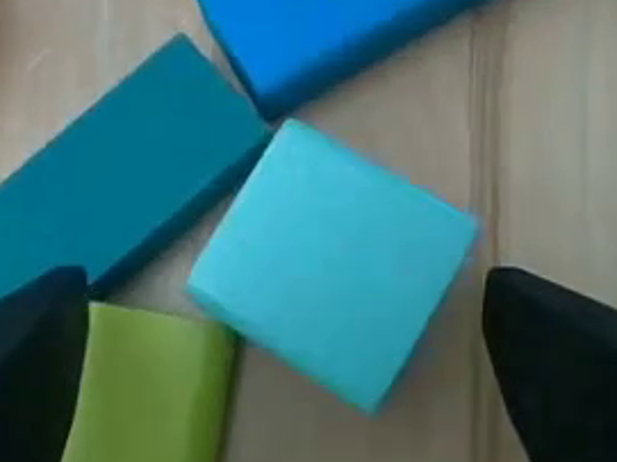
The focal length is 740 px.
Question: If the teal bar had to be moved to sit on the centre marker, should it go right or left?
Answer: right

Question: Suppose something hits the cube at pixel (331, 260) on the side next to the teal bar. Does the cube at pixel (331, 260) move right or left in the image?
Answer: right

